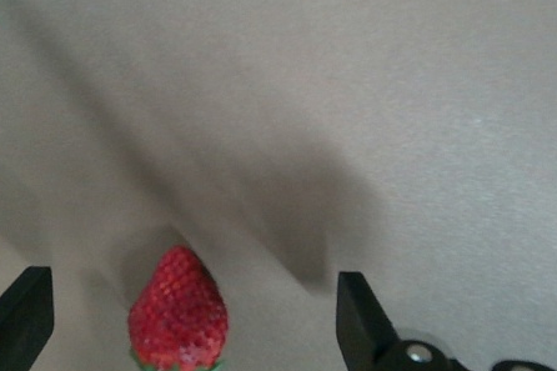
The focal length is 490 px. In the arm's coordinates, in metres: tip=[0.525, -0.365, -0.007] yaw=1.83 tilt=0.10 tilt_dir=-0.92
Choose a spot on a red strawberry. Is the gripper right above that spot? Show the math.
Red strawberry: pixel (179, 315)
Spot straight below the gripper: (195, 298)
Gap right in the image ≈ -0.001 m
Gap up in the image ≈ 0.007 m, ignoring height (the point only appears below the landing spot because of the viewpoint)
Image right, in the arm's axes = (cos(yaw), sin(yaw)) = (cos(1.83), sin(1.83)) = (-0.256, 0.967)
Image up, in the arm's axes = (-sin(yaw), cos(yaw)) = (-0.967, -0.256)
Move = gap right · image right + gap up · image up = -0.001 · (-0.256, 0.967) + 0.007 · (-0.967, -0.256) = (-0.007, -0.003) m
New position = tip + move = (0.525, -0.365) + (-0.007, -0.003) = (0.518, -0.368) m
Length of the move = √((-0.007)² + (-0.003)²) = 0.008 m
Lined up (within 0.02 m)? 0.008 < 0.02, so yes
